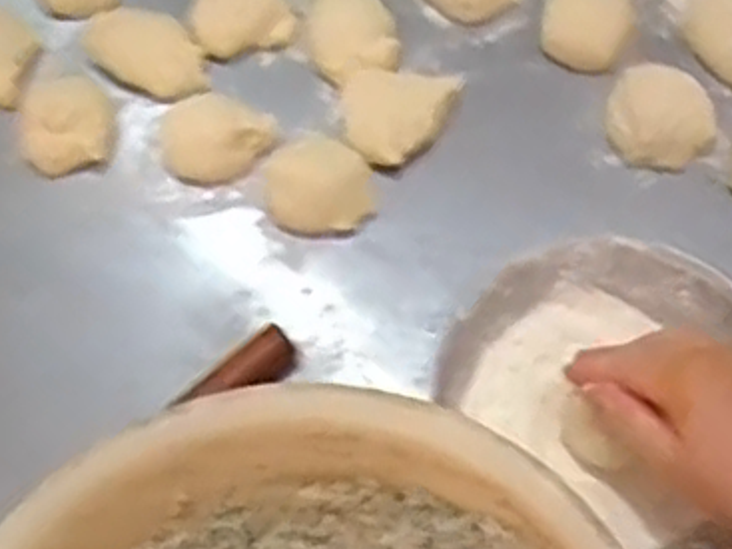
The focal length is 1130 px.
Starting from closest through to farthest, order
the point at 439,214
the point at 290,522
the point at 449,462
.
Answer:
the point at 449,462 → the point at 290,522 → the point at 439,214

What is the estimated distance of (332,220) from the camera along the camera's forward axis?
69.4cm

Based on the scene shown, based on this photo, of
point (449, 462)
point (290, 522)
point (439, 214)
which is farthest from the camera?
point (439, 214)

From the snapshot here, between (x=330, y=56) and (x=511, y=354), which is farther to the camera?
(x=330, y=56)

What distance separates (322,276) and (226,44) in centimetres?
17.3

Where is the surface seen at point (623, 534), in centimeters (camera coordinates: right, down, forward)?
(13.5, 13.6, 58.5)

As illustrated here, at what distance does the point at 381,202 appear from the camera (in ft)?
2.296

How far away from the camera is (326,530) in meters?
0.592

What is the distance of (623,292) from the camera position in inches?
25.28

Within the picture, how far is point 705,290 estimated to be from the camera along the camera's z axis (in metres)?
0.617

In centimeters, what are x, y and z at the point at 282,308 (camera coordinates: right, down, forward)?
(-5.0, 2.0, 68.2)

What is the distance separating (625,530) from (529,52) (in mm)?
314

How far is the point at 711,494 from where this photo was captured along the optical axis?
1.708 ft

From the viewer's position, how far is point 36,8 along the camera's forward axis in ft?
2.526

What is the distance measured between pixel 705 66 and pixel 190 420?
414 mm

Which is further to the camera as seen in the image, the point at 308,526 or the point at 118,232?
the point at 118,232

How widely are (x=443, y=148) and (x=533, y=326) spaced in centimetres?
13.6

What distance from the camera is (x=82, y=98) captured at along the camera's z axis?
73.1 cm

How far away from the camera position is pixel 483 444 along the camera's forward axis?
1.709ft

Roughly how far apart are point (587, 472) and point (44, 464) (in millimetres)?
310

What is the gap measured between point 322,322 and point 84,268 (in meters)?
0.153

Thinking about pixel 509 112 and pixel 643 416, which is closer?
pixel 643 416

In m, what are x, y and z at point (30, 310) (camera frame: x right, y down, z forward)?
(-0.203, 0.022, 0.696)
